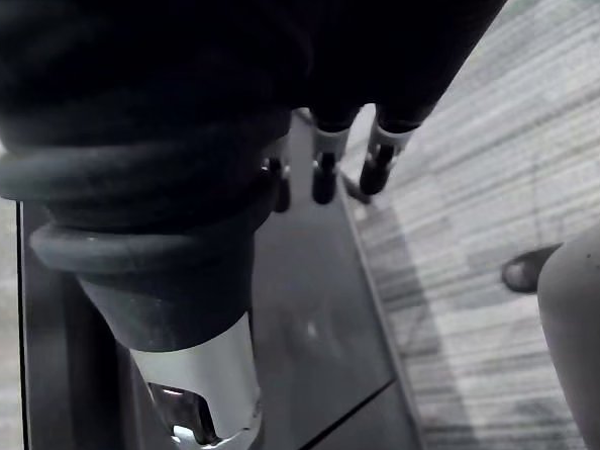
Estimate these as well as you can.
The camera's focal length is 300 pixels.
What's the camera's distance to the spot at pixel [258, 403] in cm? 8.6
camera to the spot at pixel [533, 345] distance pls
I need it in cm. 50.0
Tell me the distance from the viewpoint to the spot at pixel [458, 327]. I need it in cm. 57.3
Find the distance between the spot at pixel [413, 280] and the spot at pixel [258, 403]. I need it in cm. 60.6
